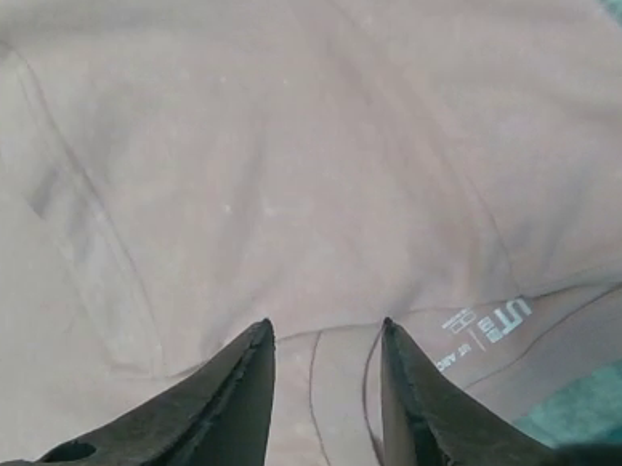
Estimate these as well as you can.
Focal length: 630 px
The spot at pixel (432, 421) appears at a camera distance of 9 cm.
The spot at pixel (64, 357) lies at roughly 29 cm from the camera.
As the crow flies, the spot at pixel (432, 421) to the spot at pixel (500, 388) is 19 cm.
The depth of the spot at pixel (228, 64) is 25 cm.
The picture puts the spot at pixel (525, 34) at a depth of 23 cm.
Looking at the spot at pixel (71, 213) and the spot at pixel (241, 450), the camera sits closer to the spot at pixel (241, 450).
